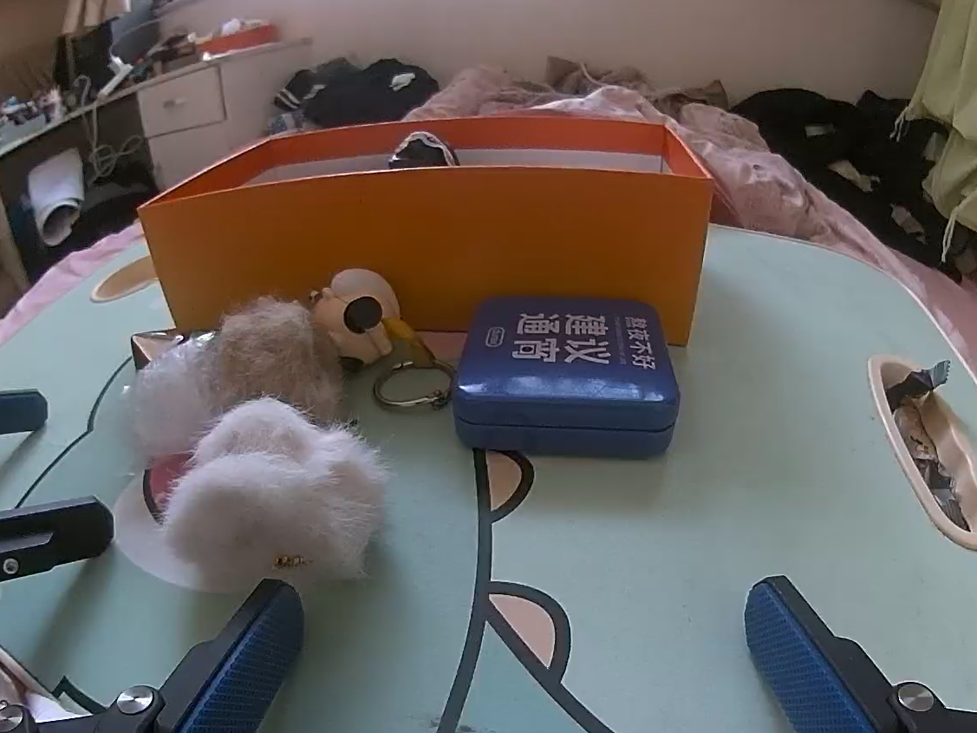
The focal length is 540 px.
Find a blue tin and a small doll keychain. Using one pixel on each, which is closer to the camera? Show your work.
Blue tin: pixel (567, 381), depth: about 14.8 cm
Small doll keychain: pixel (359, 316), depth: about 17.0 cm
Comparison: 14.8 < 17.0
Closer: blue tin
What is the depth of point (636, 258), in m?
0.178
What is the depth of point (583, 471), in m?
0.151
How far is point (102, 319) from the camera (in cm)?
24.8
